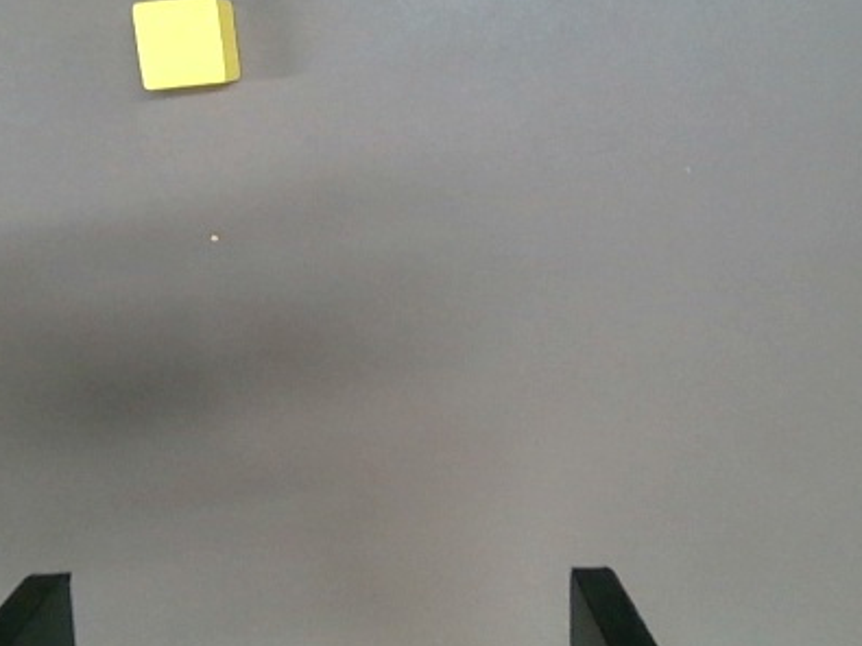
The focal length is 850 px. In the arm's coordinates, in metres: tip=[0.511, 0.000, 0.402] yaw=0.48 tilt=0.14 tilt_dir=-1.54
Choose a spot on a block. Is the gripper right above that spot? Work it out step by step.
Block: pixel (186, 36)
Where the gripper would land: (394, 218)
Gap right in the picture ≈ -0.114 m
Gap up in the picture ≈ 0.116 m
Picture right, in the arm's axes = (cos(yaw), sin(yaw)) = (cos(0.48), sin(0.48)) = (0.887, 0.462)
Picture up, in the arm's axes = (-sin(yaw), cos(yaw)) = (-0.462, 0.887)
Move = gap right × picture right + gap up × picture up = -0.114 × (0.887, 0.462) + 0.116 × (-0.462, 0.887) = (-0.155, 0.050) m
Goal = tip + move = (0.511, 0.000) + (-0.155, 0.050) = (0.356, 0.050) m
Length of the move = √((-0.155)² + 0.050²) = 0.163 m
Lined up (within 0.02 m)? 0.163 ≥ 0.02, so no
